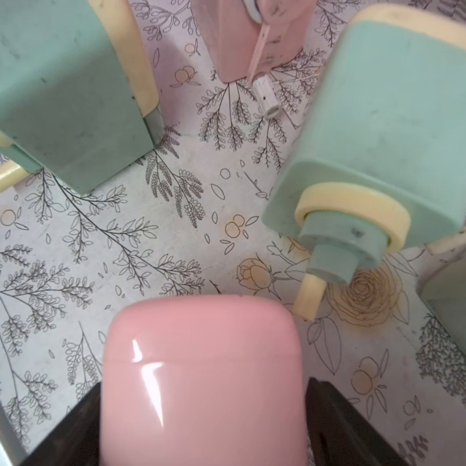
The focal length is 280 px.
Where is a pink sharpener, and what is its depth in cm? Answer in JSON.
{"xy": [204, 430], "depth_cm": 6.6}
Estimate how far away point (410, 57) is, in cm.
8.6
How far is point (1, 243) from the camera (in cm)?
15.8
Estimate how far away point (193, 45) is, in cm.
18.6
